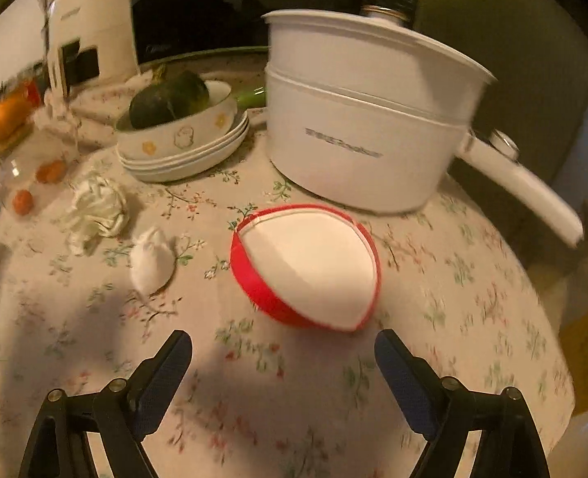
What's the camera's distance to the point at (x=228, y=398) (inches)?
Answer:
5 in
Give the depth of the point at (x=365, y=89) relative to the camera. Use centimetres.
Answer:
15 cm
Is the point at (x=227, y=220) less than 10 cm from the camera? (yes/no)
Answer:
no
